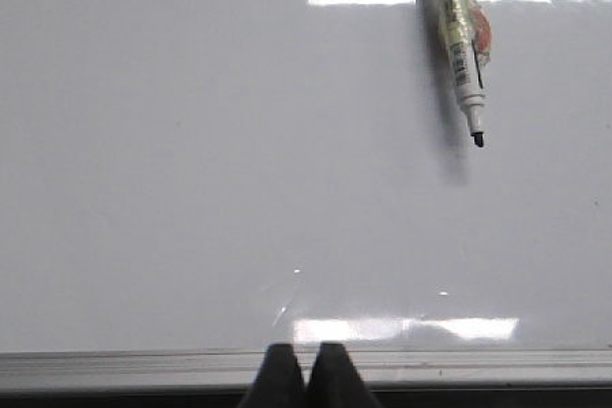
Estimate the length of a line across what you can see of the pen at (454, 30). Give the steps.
Physical size ~ 1.8 cm
Opposite edges: (440, 33), (475, 27)
Apparent size = sqrt((475 - 440)**2 + (33 - 27)**2) = 36 px
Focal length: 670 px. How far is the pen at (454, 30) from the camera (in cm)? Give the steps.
Distance from the camera = focal length * physical size / apparent size = 670 * 1.8 / 36 = 33.5 cm
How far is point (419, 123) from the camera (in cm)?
36.9
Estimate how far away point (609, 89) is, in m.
0.381
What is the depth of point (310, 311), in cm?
33.7
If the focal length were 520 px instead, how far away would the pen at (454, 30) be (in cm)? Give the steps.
Distance from the camera = focal length * physical size / apparent size = 520 * 1.8 / 36 = 26.0 cm
